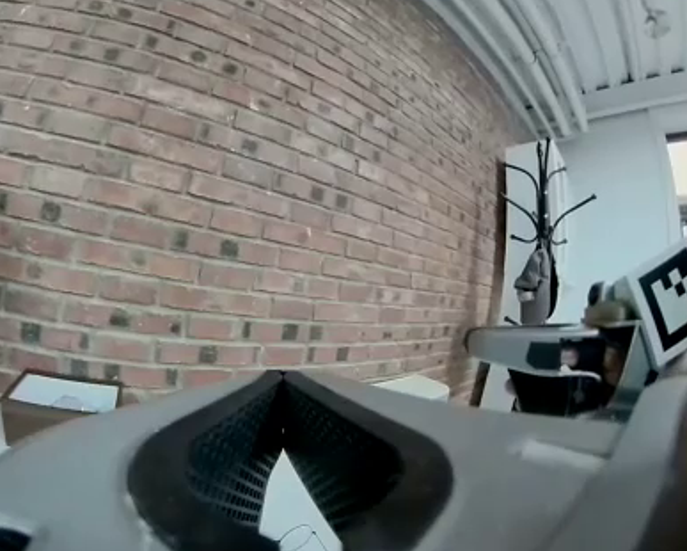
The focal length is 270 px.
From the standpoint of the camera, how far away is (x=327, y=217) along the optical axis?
683 mm

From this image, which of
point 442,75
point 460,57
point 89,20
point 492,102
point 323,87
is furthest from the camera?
point 492,102

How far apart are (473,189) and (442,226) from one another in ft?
1.130

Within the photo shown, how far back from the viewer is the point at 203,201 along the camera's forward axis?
0.481 metres

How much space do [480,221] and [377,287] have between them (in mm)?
764

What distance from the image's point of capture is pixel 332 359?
74.1 cm

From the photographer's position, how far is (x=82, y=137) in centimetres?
30.7

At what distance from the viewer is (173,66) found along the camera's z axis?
390 millimetres

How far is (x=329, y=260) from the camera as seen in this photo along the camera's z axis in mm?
699

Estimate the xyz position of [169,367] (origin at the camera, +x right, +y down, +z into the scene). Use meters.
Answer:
(-0.347, 0.201, 0.470)

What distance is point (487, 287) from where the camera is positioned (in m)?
1.356

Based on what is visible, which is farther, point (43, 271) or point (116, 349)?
point (116, 349)

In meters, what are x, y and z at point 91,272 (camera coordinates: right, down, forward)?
(-0.453, 0.008, 0.357)

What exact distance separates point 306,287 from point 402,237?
1.275 feet

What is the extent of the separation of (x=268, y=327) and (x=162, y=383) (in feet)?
0.867

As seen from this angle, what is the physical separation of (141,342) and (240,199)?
36.4 cm

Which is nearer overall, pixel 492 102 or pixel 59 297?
pixel 59 297

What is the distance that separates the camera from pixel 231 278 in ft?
1.763

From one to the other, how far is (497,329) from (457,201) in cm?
103.2

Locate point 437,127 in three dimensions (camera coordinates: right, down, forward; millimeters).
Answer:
(404, -585, 1000)

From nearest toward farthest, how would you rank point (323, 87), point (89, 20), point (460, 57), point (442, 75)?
point (89, 20) < point (323, 87) < point (442, 75) < point (460, 57)

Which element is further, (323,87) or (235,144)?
(323,87)

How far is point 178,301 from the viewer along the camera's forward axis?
1.542 feet
